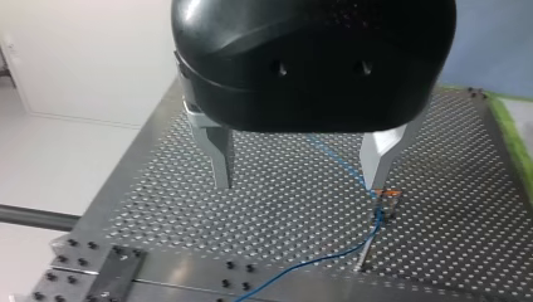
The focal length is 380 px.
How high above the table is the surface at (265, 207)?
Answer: About 0.0 cm.
